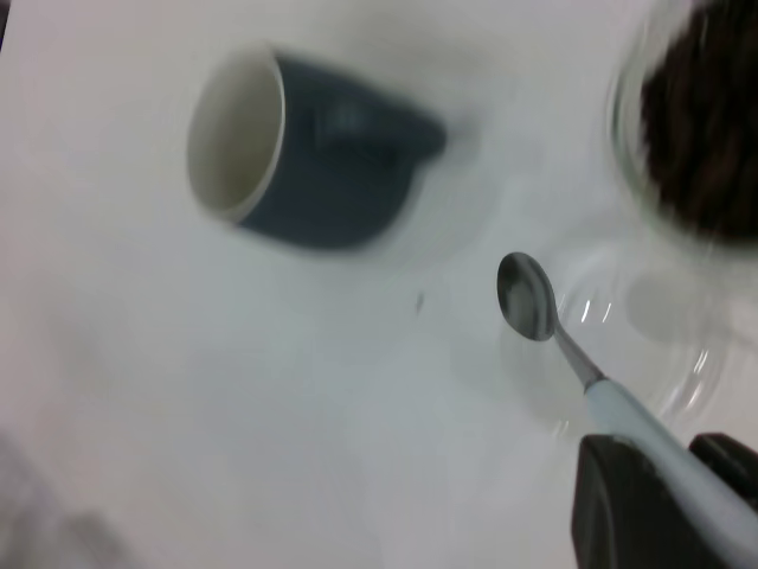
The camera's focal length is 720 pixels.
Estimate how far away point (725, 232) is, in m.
0.200
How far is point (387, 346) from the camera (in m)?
0.371
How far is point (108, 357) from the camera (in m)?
0.565
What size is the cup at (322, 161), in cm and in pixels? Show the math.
Physical size ≈ 11.0 cm
Opposite edges: (196, 112), (406, 194)
Size in pixels = √((406 - 196)² + (194 - 112)²) = 225 px
